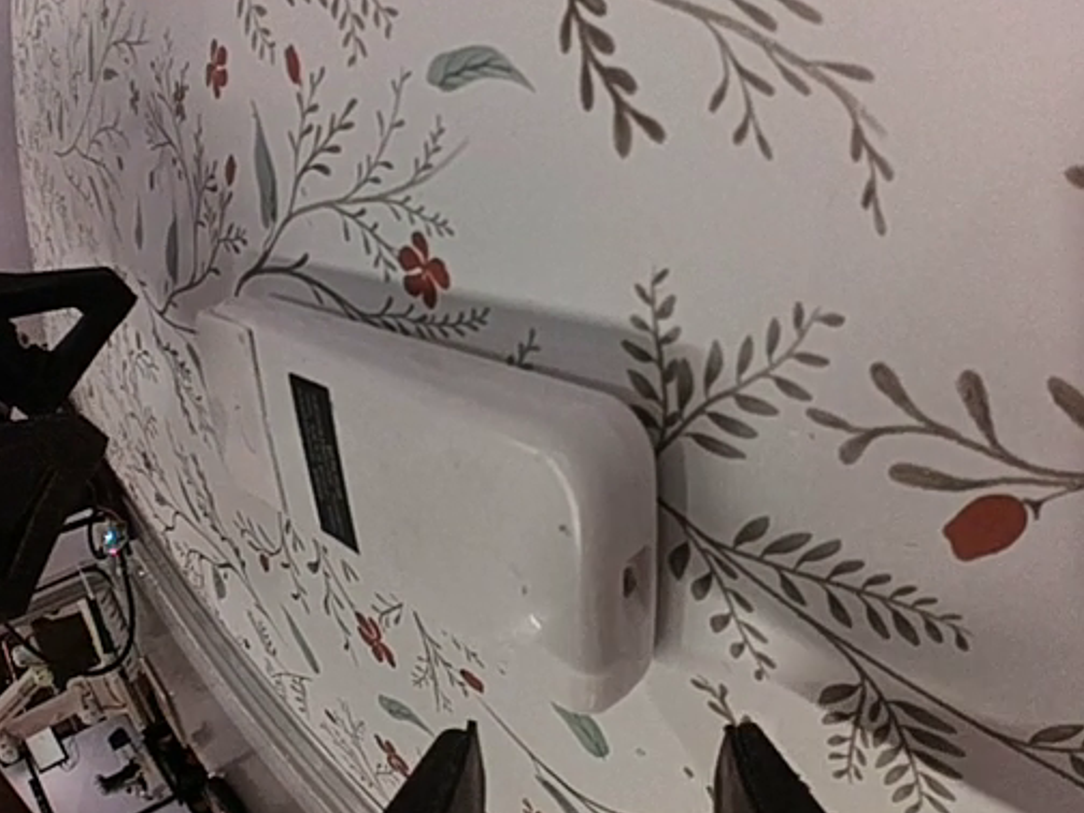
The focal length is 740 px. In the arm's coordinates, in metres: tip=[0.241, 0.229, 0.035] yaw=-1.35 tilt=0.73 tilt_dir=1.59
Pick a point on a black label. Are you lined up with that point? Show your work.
Black label: at (310, 396)
Going straight down, the gripper lands at: (706, 665)
Offset right in the picture ≈ -0.079 m
Offset up in the picture ≈ 0.036 m
Picture right, in the arm's axes = (cos(yaw), sin(yaw)) = (cos(-1.35), sin(-1.35)) = (0.219, -0.976)
Picture up, in the arm's axes = (-sin(yaw), cos(yaw)) = (0.976, 0.219)
Move = offset right × picture right + offset up × picture up = -0.079 × (0.219, -0.976) + 0.036 × (0.976, 0.219) = (0.018, 0.085) m
Goal = tip + move = (0.241, 0.229) + (0.018, 0.085) = (0.259, 0.314) m
Distance to move = √(0.018² + 0.085²) = 0.087 m
Lined up (within 0.02 m)? 0.087 ≥ 0.02, so no
